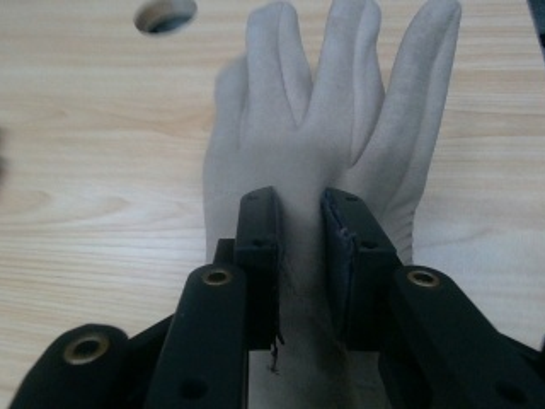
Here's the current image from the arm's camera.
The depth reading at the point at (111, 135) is 8.9 inches.
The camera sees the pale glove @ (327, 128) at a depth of 5.0 inches.
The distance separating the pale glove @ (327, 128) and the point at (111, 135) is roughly 6.1 inches.
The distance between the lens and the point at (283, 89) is 5.9 inches.
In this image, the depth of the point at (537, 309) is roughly 6.0 inches.
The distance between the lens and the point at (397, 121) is 4.6 inches.
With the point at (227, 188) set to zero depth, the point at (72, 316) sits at 1.4 inches.
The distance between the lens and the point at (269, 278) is 3.0 inches.
